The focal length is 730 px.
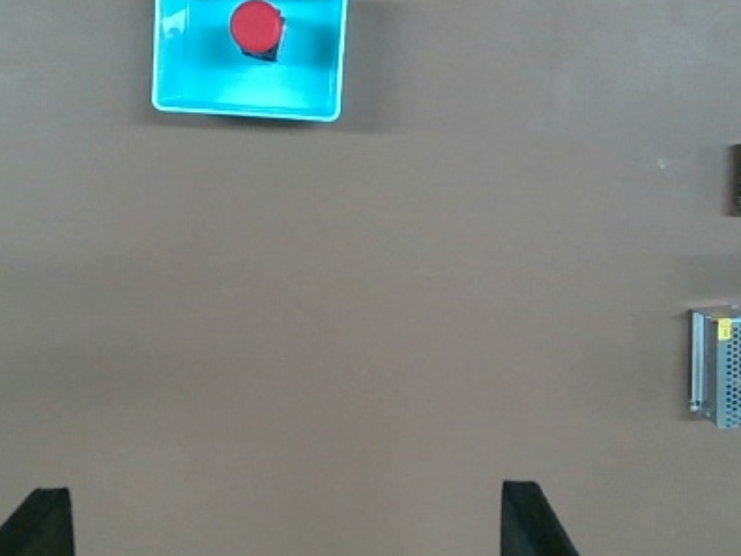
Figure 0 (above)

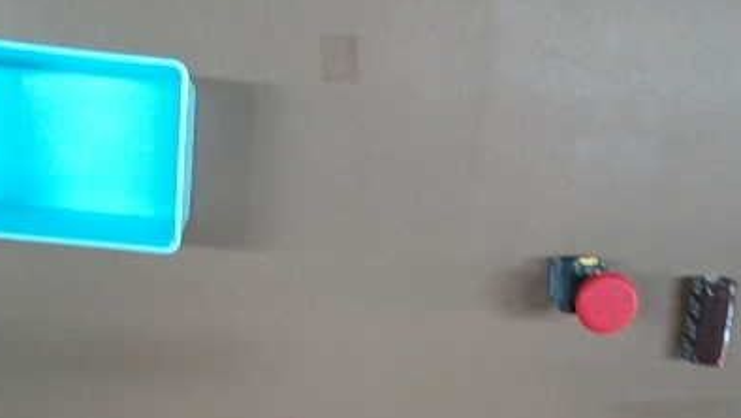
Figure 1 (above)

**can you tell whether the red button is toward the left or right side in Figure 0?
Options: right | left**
left

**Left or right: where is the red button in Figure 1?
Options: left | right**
right

